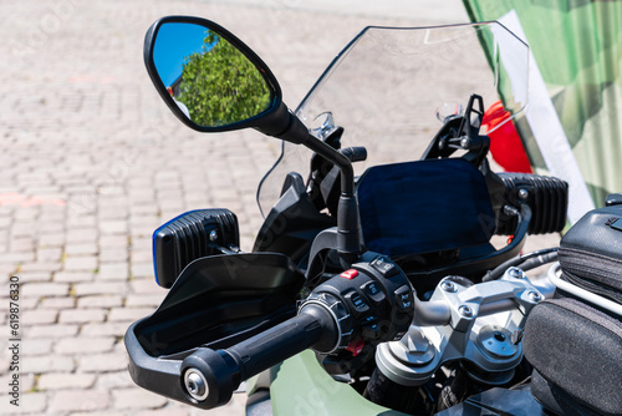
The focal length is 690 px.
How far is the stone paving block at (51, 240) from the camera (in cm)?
492.2
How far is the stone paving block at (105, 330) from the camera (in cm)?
393.2
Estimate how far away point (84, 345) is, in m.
3.79
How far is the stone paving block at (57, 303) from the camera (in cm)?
417.2
